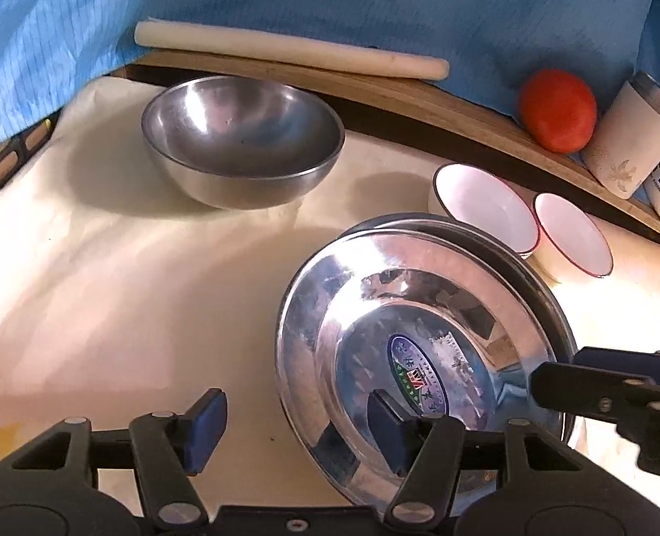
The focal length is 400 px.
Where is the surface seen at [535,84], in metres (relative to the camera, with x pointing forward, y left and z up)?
(0.255, -0.159, 0.146)

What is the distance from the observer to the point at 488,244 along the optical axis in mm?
214

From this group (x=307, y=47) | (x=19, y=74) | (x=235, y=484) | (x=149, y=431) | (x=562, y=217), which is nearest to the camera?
(x=149, y=431)

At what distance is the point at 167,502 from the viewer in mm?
56

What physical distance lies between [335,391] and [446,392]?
60 mm

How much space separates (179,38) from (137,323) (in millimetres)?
189

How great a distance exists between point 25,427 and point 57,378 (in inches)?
1.05

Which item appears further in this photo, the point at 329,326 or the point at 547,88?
the point at 547,88

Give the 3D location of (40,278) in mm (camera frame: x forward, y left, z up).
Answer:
(162, 145, -1)

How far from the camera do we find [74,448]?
6.7 cm

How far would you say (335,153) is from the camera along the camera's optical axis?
0.21 meters

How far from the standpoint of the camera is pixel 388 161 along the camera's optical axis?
291 millimetres

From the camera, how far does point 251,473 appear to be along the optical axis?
0.14 m

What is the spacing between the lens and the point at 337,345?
17.6 cm

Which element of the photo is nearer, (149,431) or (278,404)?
(149,431)

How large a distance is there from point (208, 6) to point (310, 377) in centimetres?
25.8

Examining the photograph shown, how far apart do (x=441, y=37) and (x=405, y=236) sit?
185 millimetres

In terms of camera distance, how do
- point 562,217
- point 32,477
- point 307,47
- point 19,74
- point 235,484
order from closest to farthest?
point 32,477 < point 235,484 < point 19,74 < point 307,47 < point 562,217

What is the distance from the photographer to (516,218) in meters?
0.27

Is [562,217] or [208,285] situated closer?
[208,285]

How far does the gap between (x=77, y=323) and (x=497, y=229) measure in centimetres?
26.8

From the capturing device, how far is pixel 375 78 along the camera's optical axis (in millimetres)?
262

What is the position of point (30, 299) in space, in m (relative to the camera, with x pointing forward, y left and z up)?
(0.152, 0.144, -0.011)
